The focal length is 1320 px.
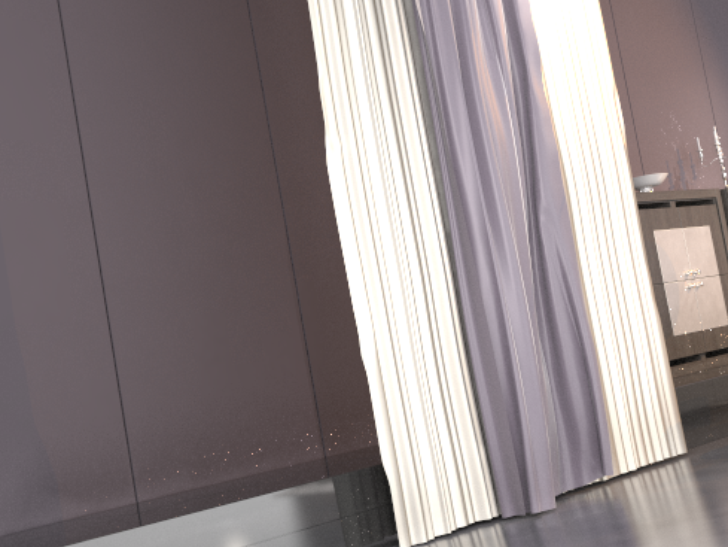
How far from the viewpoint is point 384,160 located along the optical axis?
498 centimetres

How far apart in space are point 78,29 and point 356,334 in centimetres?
189

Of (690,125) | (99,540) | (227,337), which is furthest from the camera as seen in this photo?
(690,125)

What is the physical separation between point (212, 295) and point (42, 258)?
2.63 feet

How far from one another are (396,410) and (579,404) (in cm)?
93

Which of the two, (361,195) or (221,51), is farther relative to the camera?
(221,51)

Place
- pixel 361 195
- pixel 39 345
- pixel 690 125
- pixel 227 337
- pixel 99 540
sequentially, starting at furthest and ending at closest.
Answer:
pixel 690 125, pixel 227 337, pixel 39 345, pixel 361 195, pixel 99 540

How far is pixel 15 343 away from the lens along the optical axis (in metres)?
5.13

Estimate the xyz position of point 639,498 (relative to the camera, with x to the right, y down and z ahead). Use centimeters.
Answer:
(102, 83, 484)

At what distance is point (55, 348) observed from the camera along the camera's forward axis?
524cm

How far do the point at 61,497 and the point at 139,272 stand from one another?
0.96 metres

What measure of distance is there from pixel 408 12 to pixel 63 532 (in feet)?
7.67

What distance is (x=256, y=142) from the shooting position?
6.10m

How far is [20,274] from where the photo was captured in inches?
204

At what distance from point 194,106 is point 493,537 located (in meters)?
2.42

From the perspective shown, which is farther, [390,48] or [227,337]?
[227,337]

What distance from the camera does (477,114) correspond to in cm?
513

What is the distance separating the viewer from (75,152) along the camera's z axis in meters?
5.45

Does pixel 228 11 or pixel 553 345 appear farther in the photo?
pixel 228 11

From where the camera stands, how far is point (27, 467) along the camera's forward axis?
5.07 metres

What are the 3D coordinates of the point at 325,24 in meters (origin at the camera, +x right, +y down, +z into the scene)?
(-0.14, -0.93, 4.91)

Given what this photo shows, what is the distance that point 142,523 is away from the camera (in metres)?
4.26

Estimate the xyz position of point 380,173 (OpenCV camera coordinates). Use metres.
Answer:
(0.06, -0.37, 4.95)
